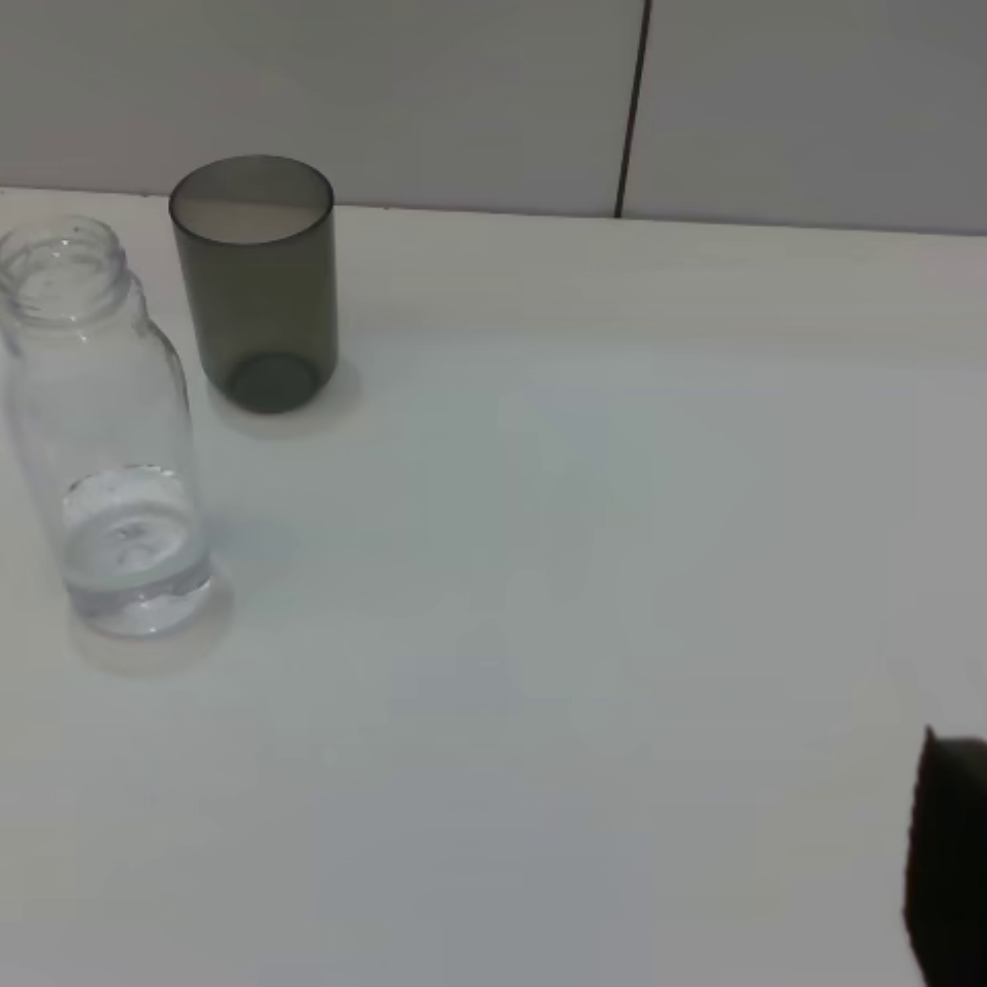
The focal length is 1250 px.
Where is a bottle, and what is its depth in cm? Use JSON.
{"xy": [114, 430], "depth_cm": 39.5}
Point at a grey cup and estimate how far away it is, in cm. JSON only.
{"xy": [260, 276], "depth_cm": 49.0}
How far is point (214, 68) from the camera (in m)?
0.63
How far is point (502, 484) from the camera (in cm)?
51.4
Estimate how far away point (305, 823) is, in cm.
40.6
